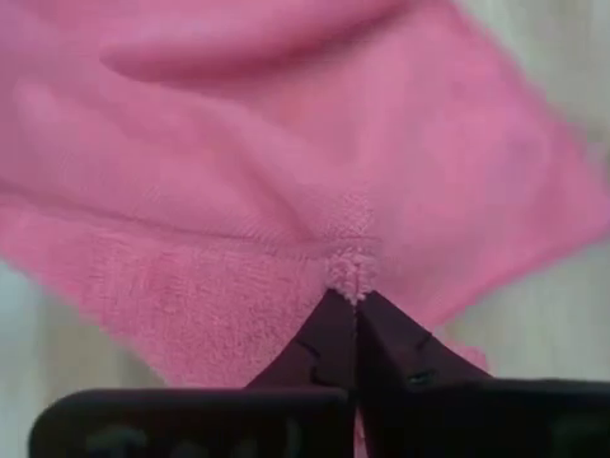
Question: At what distance from the camera does pixel (259, 383) appear?
Answer: approx. 60 millimetres

Question: Estimate the camera's range to pixel (165, 180).
Answer: approx. 166 millimetres

Question: camera distance: pixel (104, 350) less than pixel (169, 40)? (Y/N)
Answer: N

Question: what is distance of pixel (313, 75) to the camera
Answer: approx. 200 millimetres

Question: How far away from the viewer does pixel (359, 337) sit?
Answer: approx. 85 millimetres

Question: Distance of pixel (170, 50) from the lens?
Answer: approx. 186 millimetres

